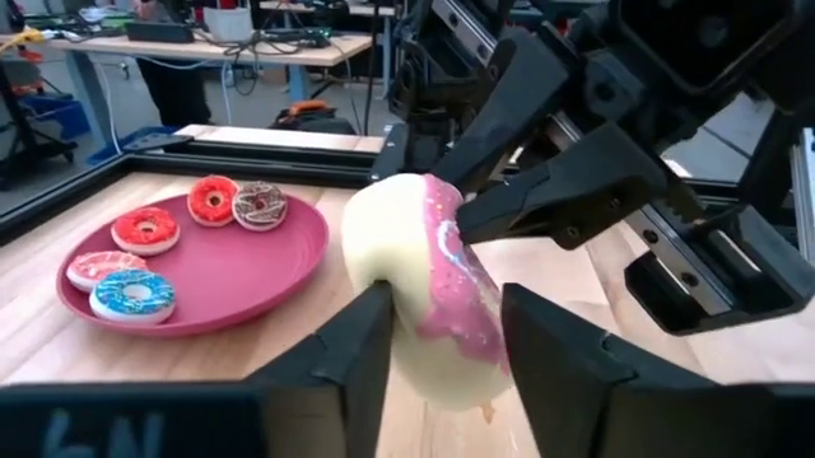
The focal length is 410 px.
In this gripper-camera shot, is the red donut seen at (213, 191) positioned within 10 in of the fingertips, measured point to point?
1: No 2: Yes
1: No
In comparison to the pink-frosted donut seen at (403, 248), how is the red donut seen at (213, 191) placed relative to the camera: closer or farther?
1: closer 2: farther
2: farther
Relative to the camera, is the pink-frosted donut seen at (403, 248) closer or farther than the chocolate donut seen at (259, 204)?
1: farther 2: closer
2: closer
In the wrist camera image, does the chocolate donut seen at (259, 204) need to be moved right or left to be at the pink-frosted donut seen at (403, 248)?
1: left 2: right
2: right
